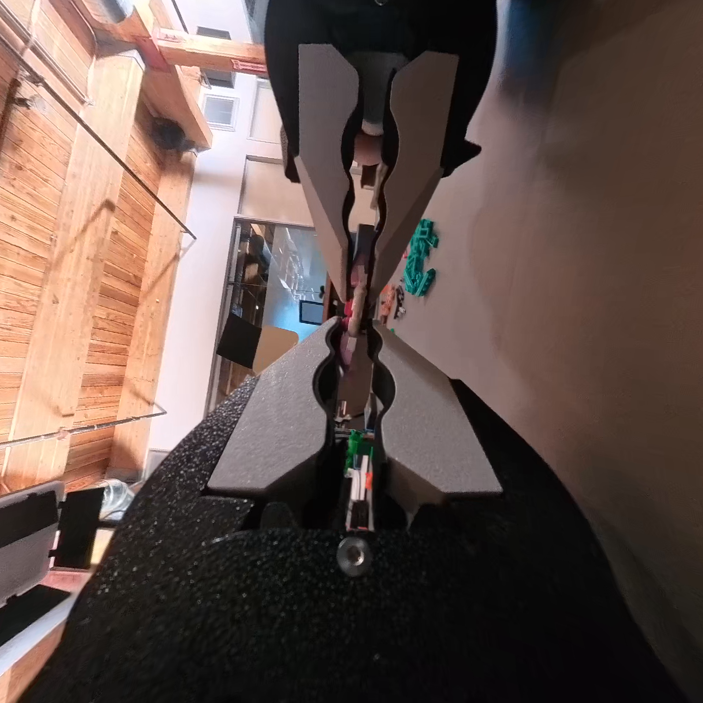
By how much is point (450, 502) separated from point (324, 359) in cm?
5.9

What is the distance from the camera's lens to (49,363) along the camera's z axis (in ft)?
8.49

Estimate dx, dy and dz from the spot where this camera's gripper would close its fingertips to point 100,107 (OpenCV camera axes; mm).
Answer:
(-2423, -2344, 2700)

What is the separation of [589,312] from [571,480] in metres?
0.05

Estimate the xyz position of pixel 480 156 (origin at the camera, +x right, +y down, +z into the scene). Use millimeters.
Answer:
(79, -119, 180)

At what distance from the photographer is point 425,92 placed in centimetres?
11.9

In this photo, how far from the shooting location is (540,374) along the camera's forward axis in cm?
10.7

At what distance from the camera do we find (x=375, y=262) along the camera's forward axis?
131 millimetres

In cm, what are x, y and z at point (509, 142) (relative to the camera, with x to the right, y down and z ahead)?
(7.9, -10.5, 14.8)

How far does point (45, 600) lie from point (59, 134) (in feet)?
12.37

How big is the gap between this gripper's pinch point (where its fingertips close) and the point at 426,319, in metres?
0.12

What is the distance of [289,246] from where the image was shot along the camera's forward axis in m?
4.31

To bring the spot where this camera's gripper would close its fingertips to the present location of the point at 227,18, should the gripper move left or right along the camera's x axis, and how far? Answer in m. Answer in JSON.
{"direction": "left", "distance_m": 1.610}

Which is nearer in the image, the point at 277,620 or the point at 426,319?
the point at 277,620

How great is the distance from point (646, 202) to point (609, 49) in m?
0.06

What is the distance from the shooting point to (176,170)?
4101mm

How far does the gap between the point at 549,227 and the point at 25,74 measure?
4020 mm

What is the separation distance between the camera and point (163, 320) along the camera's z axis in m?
3.90

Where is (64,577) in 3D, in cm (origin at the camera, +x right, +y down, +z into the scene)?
(-233.8, 184.2, 240.3)

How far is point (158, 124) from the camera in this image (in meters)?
3.72

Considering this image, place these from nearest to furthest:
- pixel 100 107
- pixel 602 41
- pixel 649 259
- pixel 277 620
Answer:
pixel 277 620
pixel 649 259
pixel 602 41
pixel 100 107

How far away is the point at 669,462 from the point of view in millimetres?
64

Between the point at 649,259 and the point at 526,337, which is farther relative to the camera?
the point at 526,337

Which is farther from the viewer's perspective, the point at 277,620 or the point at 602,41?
the point at 602,41

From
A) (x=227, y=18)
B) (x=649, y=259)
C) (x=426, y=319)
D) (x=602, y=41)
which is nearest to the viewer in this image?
(x=649, y=259)

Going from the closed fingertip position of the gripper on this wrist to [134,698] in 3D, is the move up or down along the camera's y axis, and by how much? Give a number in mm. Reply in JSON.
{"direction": "down", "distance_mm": 58}

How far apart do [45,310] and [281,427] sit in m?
3.73
